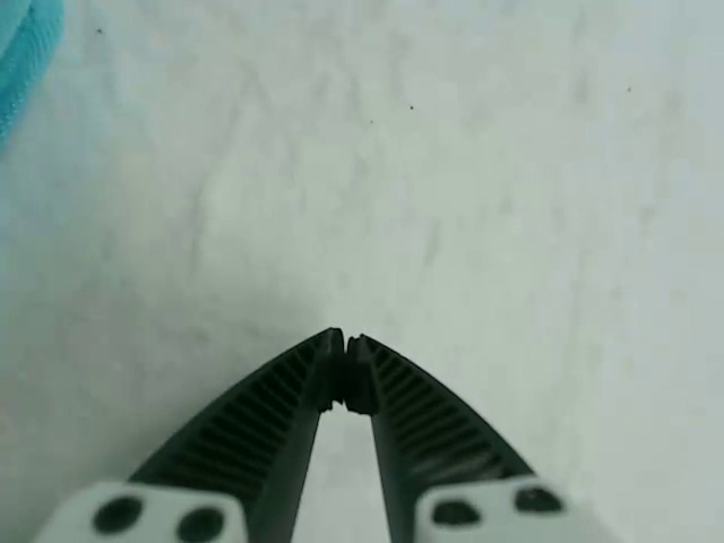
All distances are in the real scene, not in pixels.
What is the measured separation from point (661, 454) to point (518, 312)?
0.233ft

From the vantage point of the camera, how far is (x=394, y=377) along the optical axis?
110mm

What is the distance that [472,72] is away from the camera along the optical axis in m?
0.186

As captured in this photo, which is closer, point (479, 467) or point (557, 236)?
point (479, 467)

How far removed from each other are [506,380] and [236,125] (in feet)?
0.402

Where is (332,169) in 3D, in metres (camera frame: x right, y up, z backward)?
(-0.008, 0.032, -0.171)

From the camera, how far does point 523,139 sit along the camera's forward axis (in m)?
0.187

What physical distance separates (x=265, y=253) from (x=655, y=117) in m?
0.158

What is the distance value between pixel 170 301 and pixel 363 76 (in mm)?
99

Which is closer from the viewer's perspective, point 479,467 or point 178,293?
point 479,467

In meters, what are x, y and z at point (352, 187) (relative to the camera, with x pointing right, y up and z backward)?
(-0.001, 0.026, -0.172)

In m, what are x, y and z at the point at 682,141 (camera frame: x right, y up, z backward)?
(0.124, 0.046, -0.196)

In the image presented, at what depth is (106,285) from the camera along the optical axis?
0.153 m

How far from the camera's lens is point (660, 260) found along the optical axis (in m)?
0.192

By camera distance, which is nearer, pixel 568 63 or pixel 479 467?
pixel 479 467

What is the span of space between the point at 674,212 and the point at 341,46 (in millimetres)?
139

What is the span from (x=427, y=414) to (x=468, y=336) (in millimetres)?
78

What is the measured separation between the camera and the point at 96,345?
15.0 cm

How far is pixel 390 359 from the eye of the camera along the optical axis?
116 mm

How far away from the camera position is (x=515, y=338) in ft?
0.577

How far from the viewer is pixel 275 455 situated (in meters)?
0.091
